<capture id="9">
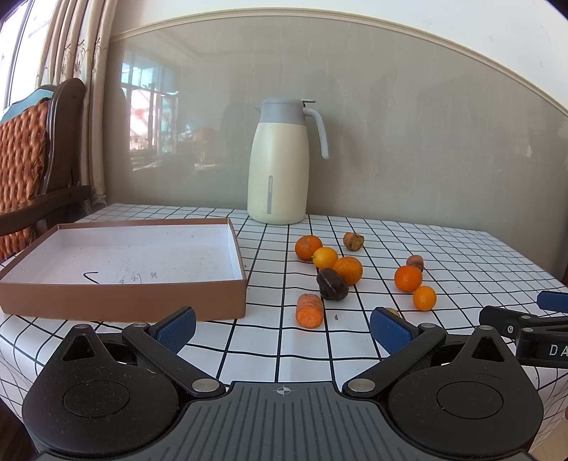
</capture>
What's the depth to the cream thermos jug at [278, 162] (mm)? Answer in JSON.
{"estimate_mm": 518}
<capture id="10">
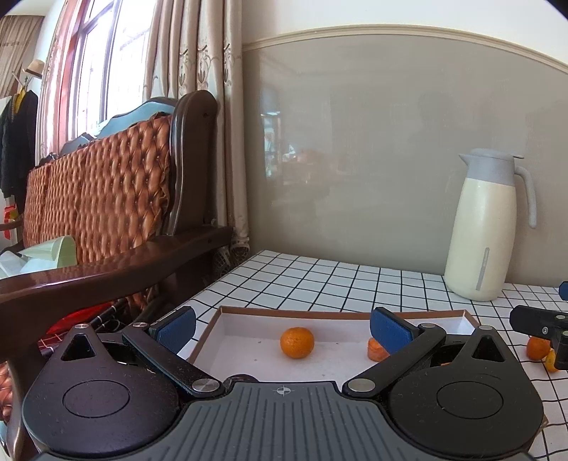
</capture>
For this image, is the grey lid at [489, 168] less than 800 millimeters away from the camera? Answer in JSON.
{"estimate": true}
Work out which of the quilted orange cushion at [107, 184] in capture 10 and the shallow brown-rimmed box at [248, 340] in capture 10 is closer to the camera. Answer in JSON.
{"estimate": "shallow brown-rimmed box"}
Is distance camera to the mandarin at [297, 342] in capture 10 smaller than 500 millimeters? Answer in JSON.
{"estimate": true}
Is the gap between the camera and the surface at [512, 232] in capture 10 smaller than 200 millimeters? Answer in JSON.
{"estimate": false}
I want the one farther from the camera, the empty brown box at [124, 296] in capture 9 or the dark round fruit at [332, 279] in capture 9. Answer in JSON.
{"estimate": "dark round fruit"}
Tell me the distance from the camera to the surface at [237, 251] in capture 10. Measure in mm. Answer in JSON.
{"estimate_mm": 685}
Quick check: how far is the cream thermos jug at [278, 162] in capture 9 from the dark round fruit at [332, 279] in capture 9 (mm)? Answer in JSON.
{"estimate_mm": 309}
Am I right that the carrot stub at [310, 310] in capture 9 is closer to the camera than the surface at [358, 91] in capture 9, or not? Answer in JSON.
{"estimate": true}
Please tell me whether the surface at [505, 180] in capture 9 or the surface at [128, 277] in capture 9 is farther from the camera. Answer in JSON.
{"estimate": "surface at [505, 180] in capture 9"}
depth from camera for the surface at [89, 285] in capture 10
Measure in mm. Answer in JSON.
{"estimate_mm": 294}
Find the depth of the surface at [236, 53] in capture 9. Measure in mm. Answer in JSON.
{"estimate_mm": 550}
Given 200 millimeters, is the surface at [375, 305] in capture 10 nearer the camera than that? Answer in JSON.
{"estimate": false}
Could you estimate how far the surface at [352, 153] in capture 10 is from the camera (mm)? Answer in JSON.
{"estimate_mm": 549}
